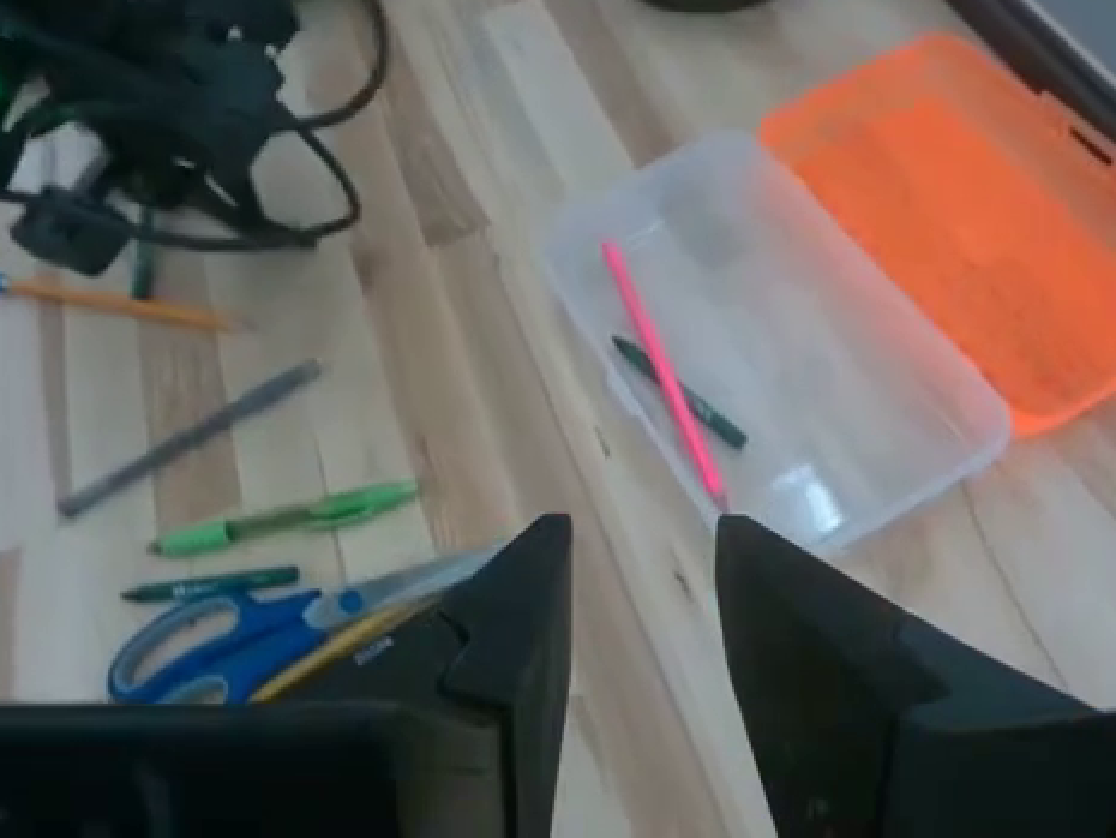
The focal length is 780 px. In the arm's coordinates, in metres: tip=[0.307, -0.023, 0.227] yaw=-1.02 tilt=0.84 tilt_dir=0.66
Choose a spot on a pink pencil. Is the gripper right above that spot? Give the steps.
Pink pencil: pixel (661, 368)
Where the gripper would land: (669, 724)
Offset right in the picture ≈ 0.004 m
Offset up in the picture ≈ 0.164 m
Picture right, in the arm's axes = (cos(yaw), sin(yaw)) = (cos(-1.02), sin(-1.02)) = (0.523, -0.852)
Picture up, in the arm's axes = (-sin(yaw), cos(yaw)) = (0.852, 0.523)
Move = offset right × picture right + offset up × picture up = 0.004 × (0.523, -0.852) + 0.164 × (0.852, 0.523) = (0.142, 0.082) m
New position = tip + move = (0.307, -0.023) + (0.142, 0.082) = (0.449, 0.059) m
Length of the move = √(0.142² + 0.082²) = 0.164 m
Lined up (within 0.02 m)? 0.164 ≥ 0.02, so no
